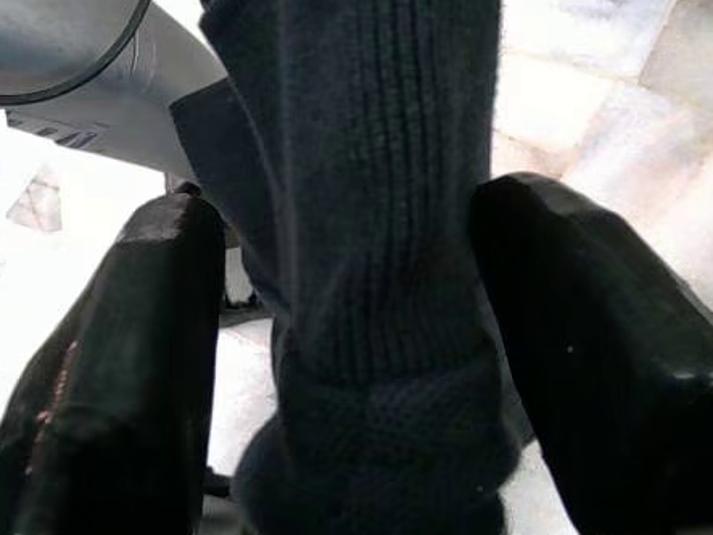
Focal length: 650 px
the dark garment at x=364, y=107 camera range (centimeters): 7
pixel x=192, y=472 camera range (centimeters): 6
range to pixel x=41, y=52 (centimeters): 29
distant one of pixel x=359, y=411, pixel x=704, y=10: pixel x=704, y=10
